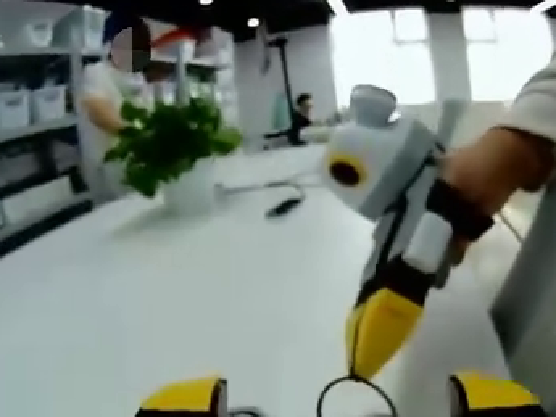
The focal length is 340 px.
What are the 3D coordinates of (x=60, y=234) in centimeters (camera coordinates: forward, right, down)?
(92.8, -69.7, 7.2)

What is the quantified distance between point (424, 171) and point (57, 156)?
10.003 ft

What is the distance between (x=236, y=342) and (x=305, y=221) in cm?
35.5

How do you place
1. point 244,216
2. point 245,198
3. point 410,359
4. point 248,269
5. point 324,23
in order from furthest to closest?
point 324,23 → point 245,198 → point 244,216 → point 248,269 → point 410,359

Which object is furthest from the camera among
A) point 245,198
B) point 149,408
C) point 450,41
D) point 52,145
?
point 450,41

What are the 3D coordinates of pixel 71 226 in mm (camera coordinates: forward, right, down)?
(1002, -699, 51)

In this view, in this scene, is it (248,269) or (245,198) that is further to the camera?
(245,198)

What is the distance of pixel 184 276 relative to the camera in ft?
1.607

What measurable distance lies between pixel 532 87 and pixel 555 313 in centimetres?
20.0

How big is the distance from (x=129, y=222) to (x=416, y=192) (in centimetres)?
83.8

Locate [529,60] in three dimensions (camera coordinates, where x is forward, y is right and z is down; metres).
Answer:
(3.833, 3.719, -2.365)

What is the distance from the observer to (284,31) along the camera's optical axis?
5.051 m

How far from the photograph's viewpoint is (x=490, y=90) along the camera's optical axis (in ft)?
13.814

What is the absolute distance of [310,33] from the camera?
16.149 ft

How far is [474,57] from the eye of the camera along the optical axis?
4.171 meters

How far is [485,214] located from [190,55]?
385.6 centimetres

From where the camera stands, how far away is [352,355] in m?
0.172

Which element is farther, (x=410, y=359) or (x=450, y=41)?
(x=450, y=41)

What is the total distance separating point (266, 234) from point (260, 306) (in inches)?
9.52

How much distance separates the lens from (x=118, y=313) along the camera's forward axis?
40.7 cm

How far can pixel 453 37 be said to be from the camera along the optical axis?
13.818 feet

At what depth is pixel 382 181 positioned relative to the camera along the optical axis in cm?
22.2

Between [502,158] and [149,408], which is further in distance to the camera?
[502,158]
